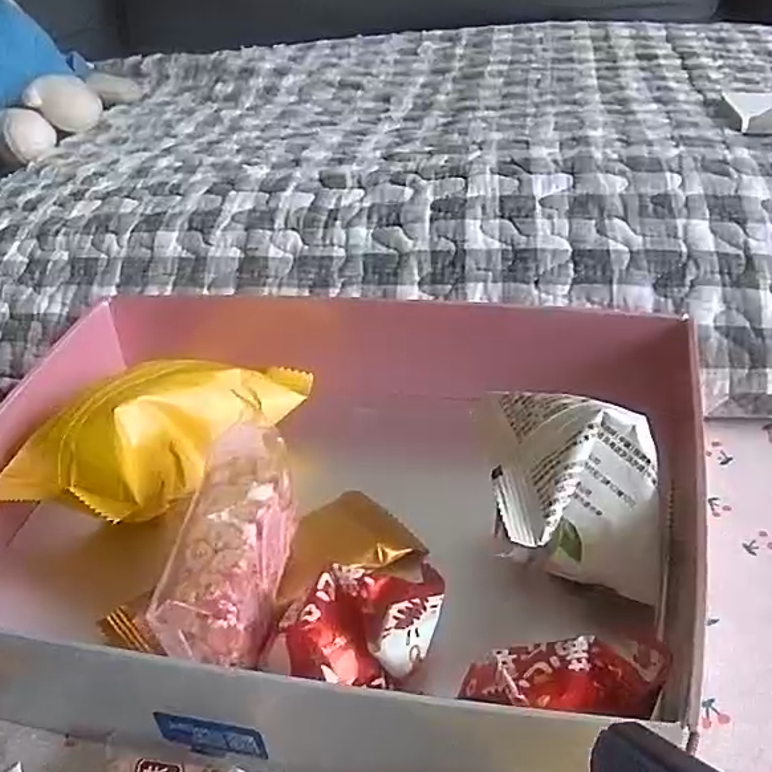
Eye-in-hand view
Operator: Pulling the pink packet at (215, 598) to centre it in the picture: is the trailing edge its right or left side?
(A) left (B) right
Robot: A
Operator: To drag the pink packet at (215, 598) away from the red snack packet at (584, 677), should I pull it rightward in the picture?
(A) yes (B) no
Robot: B
